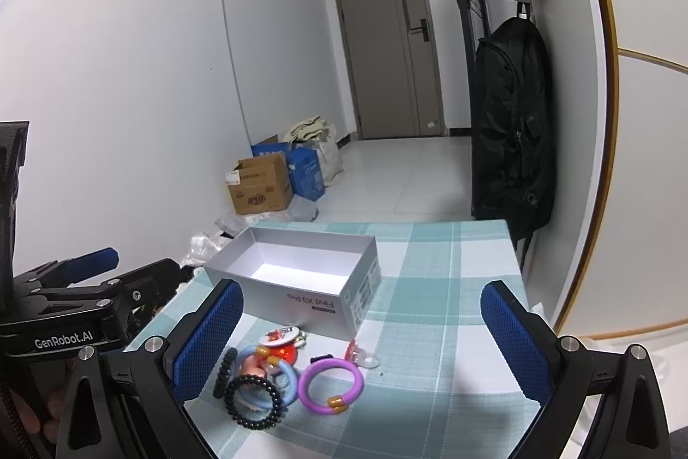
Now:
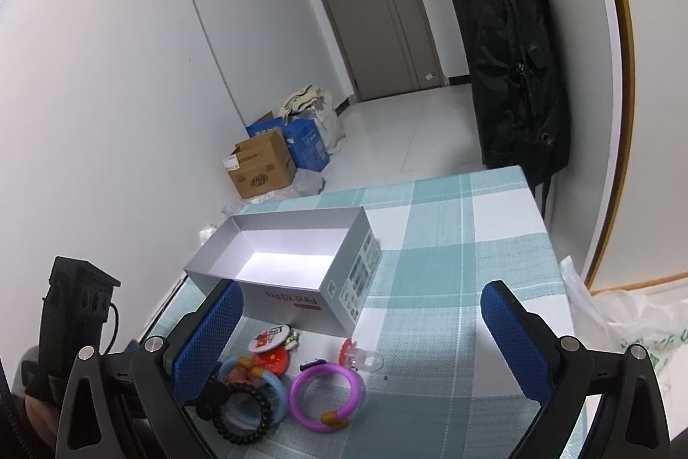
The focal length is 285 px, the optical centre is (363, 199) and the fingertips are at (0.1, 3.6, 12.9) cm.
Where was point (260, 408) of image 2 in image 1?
[270, 396]
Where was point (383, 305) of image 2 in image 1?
[381, 319]
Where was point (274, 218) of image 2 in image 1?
[289, 235]
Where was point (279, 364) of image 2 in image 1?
[289, 358]
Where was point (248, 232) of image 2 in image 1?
[263, 244]
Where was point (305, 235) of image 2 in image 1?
[318, 254]
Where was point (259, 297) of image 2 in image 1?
[276, 298]
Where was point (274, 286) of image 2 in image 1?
[298, 289]
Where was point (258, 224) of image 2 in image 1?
[272, 238]
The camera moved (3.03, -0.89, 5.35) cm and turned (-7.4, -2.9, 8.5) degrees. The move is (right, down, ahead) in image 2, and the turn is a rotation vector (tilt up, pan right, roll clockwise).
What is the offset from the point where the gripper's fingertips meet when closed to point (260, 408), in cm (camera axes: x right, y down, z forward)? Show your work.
Same point in image 1: (270, 396)
Lens distortion: too large to triangulate
Depth: about 15.0 cm
Right of the camera: about -7.3 cm
Down from the camera: about 14.7 cm
From the fingertips = (right, down, depth) - fingertips = (-7.3, 14.7, 15.0) - (0.1, 3.6, 12.9) = (-7.4, 11.1, 2.1) cm
Would the fingertips close on that exact spot? no
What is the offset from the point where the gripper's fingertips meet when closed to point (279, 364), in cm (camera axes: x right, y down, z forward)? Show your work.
Same point in image 1: (289, 358)
Lens distortion: too large to triangulate
Depth: about 19.4 cm
Right of the camera: about -6.7 cm
Down from the camera: about 13.3 cm
From the fingertips = (right, down, depth) - fingertips = (-6.7, 13.3, 19.4) - (0.1, 3.6, 12.9) = (-6.8, 9.7, 6.5) cm
Would the fingertips close on that exact spot? no
